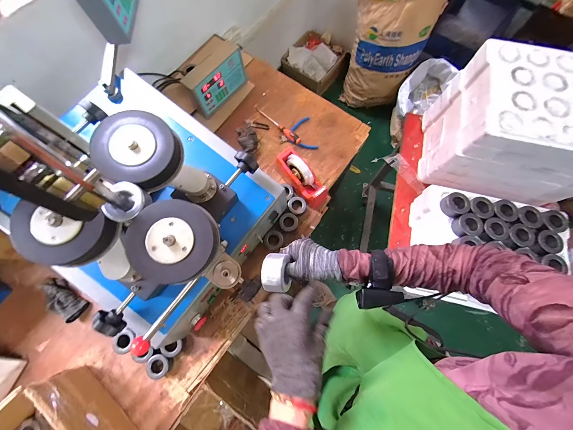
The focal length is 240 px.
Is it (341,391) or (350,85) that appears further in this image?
(350,85)

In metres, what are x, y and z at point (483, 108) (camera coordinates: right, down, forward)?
(0.464, -0.250, 0.575)

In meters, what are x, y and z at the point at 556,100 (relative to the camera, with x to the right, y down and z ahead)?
(0.614, -0.261, 0.555)

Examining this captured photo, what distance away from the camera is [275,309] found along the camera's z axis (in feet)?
1.12

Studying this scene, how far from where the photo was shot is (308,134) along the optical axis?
915mm

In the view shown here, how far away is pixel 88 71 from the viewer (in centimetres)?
76.3

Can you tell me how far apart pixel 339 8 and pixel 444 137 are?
118.8cm

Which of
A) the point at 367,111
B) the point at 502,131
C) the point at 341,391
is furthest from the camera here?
the point at 367,111

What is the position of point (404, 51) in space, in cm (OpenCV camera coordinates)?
(60.1, -83.5, 124.8)

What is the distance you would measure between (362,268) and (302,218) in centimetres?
46.3

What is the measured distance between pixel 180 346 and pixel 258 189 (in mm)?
497

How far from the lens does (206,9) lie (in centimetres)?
133.5

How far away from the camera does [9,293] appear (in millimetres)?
769

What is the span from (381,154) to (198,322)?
5.406 ft

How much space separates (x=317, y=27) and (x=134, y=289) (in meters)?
1.76

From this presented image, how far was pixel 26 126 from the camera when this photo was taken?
0.42 meters

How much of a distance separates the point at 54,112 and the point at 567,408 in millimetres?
1158

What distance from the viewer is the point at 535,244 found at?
0.61 meters

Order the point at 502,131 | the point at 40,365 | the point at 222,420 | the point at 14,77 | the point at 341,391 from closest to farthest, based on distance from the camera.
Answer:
the point at 341,391 < the point at 502,131 < the point at 14,77 < the point at 40,365 < the point at 222,420

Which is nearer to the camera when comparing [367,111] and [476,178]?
[476,178]

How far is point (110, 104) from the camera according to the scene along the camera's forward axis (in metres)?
0.65

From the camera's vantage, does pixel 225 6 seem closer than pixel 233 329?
No

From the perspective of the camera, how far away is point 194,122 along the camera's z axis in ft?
2.19
